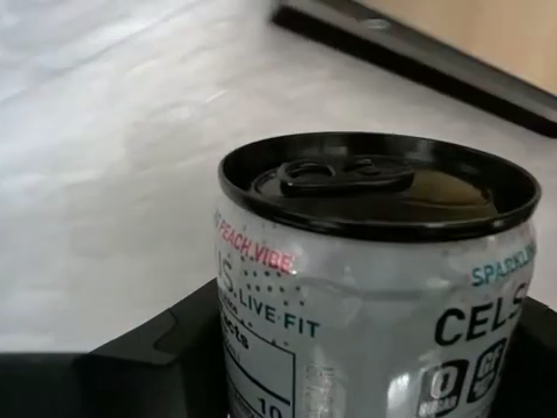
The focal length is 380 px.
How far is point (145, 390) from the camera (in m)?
0.047
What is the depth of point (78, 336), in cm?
16.8
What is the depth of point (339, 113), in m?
0.192
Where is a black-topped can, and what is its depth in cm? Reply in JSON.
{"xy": [375, 249], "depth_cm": 5.2}
